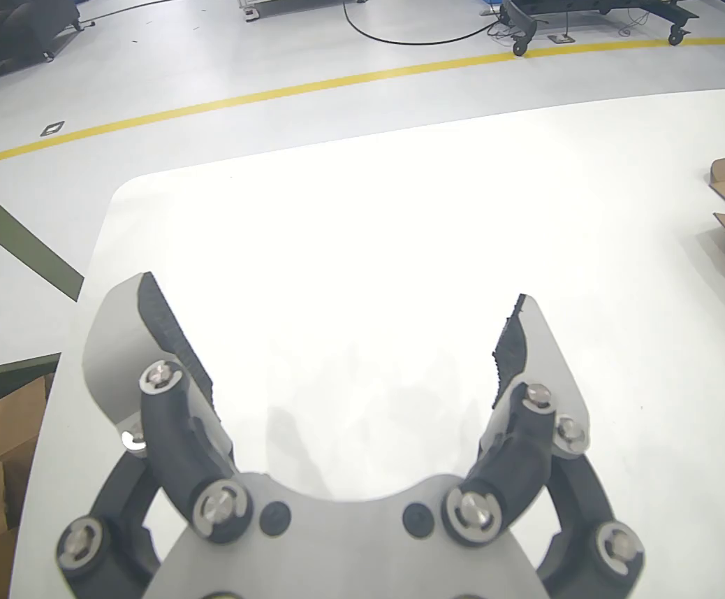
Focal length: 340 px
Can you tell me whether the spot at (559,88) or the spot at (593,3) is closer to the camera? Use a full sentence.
When the spot at (559,88) and the spot at (593,3) are compared by distance to the camera, the closer is the spot at (559,88).

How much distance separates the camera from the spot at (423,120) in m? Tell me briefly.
The depth of the spot at (423,120) is 1.44 meters.

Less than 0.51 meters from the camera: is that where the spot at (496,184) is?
Yes.

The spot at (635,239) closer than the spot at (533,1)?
Yes.

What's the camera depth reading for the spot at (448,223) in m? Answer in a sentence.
The camera's distance to the spot at (448,223) comes out to 0.29 meters.

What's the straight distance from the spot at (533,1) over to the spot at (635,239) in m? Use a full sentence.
The spot at (635,239) lies at a distance from the spot at (533,1) of about 2.24 meters.

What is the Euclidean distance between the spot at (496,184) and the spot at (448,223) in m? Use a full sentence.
The vector from the spot at (496,184) to the spot at (448,223) has a length of 0.07 meters.

